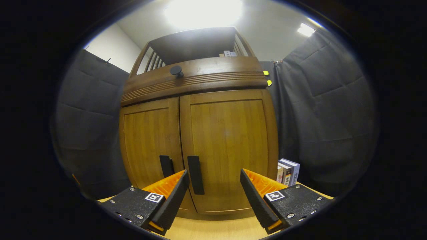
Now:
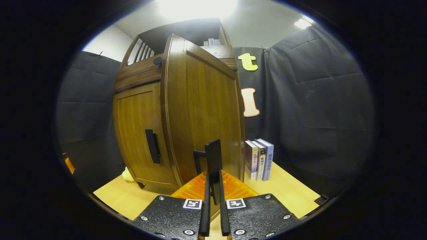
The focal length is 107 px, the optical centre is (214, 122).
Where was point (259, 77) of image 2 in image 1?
[274, 93]
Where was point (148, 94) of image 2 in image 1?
[163, 112]
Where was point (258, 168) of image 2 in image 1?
hidden
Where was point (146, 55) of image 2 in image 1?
[157, 65]
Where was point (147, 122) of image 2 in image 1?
[161, 145]
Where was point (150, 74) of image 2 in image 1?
[165, 87]
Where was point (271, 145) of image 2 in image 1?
[297, 164]
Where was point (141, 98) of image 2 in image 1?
[154, 115]
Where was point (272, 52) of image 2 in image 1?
[284, 65]
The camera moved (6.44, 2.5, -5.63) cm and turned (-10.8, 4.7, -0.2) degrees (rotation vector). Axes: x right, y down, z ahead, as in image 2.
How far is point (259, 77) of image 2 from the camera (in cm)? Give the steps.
Match in image 1: (274, 93)
Lens distortion: too large to triangulate
Depth by eye ≈ 96.5 cm
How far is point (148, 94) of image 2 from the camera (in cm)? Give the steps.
Match in image 1: (163, 112)
Lens distortion: too large to triangulate
Depth by eye ≈ 32.5 cm
